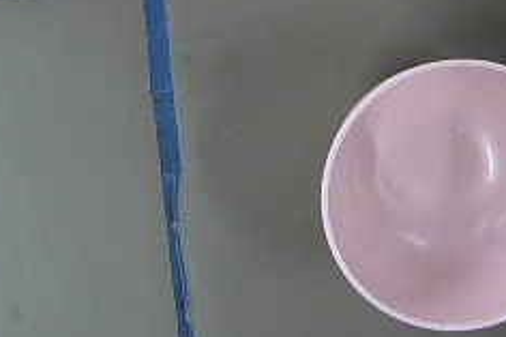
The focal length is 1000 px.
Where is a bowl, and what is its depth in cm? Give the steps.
Position in the image: (459, 172)
Opposite edges: (458, 61), (458, 329)
Apparent size = 329 - 61 = 268 px
True size ~ 11.7 cm
Depth = focal length * true size / apparent size = 1000 * 11.7 / 268 = 43.7 cm
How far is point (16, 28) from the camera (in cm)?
46.2
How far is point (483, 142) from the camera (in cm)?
47.6
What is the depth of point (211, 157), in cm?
47.4
